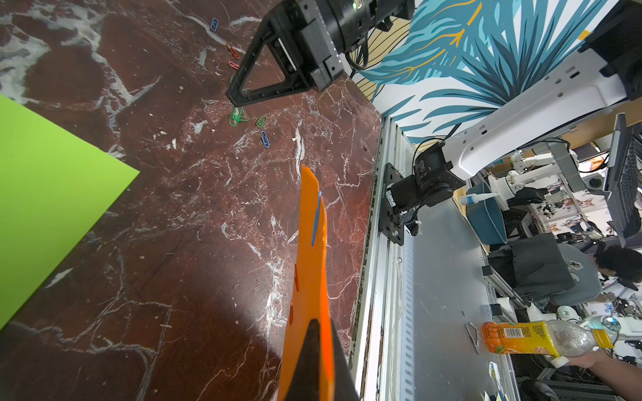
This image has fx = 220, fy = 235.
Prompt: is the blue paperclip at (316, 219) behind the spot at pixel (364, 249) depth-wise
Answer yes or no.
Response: no

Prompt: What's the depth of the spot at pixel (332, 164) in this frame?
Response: 426mm

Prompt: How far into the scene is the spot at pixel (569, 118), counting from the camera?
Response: 297mm

